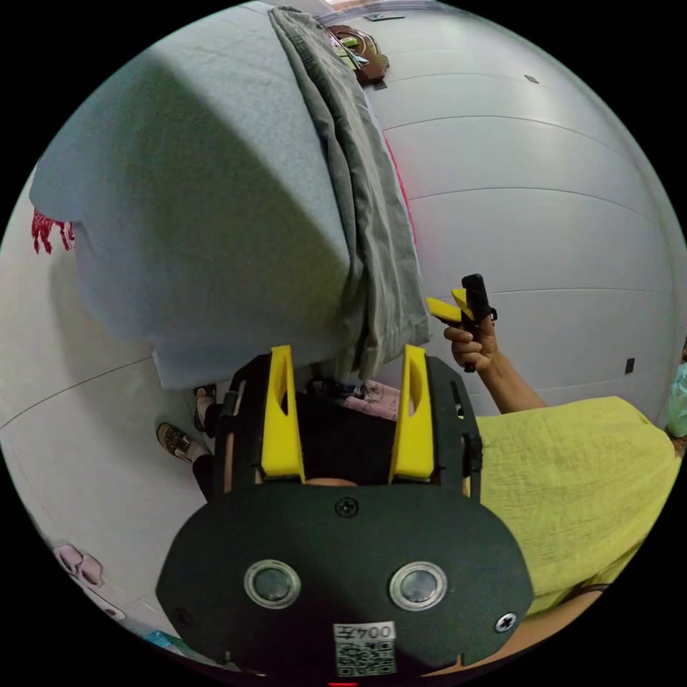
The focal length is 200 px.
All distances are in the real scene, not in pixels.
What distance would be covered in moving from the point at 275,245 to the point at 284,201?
0.041m

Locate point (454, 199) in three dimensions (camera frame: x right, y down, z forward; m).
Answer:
(0.810, -1.133, 1.129)

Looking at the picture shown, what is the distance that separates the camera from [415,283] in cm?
36.5

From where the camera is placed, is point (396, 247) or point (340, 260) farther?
point (396, 247)

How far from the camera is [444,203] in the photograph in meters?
1.177

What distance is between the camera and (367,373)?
233 mm

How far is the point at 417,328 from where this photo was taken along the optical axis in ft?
1.191

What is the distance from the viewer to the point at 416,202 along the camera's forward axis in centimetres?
127.3

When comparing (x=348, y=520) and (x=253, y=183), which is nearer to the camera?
(x=348, y=520)

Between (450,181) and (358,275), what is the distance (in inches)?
66.35

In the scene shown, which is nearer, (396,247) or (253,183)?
(253,183)

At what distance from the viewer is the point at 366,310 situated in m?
0.215

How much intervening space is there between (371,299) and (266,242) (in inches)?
4.51

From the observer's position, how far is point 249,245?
14.2cm

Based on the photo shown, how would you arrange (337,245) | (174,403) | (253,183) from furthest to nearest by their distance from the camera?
(174,403) → (337,245) → (253,183)

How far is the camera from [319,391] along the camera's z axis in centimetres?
158.5

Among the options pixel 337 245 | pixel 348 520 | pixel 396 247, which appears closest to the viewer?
pixel 348 520

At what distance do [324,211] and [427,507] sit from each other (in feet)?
0.640

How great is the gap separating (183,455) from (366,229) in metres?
1.133

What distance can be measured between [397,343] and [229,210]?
0.960 feet

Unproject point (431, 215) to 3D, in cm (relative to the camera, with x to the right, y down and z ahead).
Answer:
(65.2, -103.1, 126.2)

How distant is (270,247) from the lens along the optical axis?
15.0 centimetres

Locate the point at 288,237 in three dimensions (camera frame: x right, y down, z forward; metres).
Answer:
(-0.047, -0.091, 0.144)
